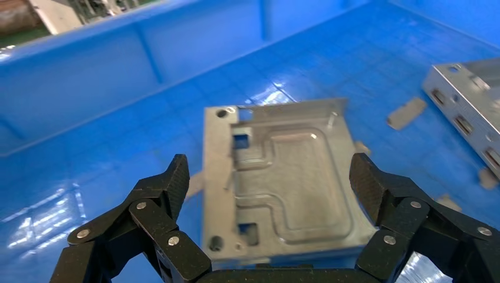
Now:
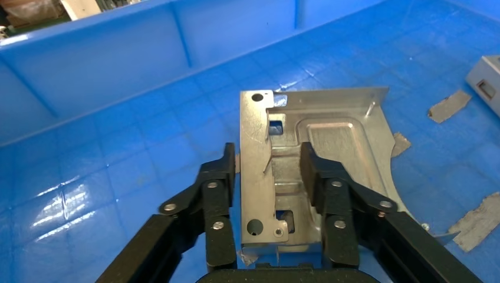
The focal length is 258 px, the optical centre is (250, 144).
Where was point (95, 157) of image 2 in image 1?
[64, 178]
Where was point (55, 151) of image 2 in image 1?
[22, 174]
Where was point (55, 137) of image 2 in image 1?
[21, 160]
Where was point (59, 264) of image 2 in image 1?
out of view
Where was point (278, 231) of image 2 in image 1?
[237, 246]
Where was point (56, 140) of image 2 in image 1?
[22, 163]
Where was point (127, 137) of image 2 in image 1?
[96, 156]
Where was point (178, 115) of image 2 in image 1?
[148, 132]
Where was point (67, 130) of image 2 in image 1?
[34, 152]
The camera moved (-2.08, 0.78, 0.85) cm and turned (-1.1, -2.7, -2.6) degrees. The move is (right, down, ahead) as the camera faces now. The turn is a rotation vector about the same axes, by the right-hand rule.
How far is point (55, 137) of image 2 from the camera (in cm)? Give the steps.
Match in image 1: (21, 160)
Lens distortion: small
With the camera's turn undone = (21, 160) rotated by (1.1, 2.7, 2.6) degrees = (42, 145)
Shift in x = 42 − 55 = -13 px
Pixels from centre = 42 − 250 = -208 px
Depth = (focal length × move right − pixels from centre × move ahead) ÷ shift = (258 × (-2.08) − (-208) × 0.85) ÷ (-13) = (-536.64 − (-176.8)) ÷ (-13) = -359.84 ÷ (-13) = 27.7 cm
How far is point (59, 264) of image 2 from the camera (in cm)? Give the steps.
Match in image 1: out of view, so can't triangulate
Depth by eye ≈ 19.6 cm
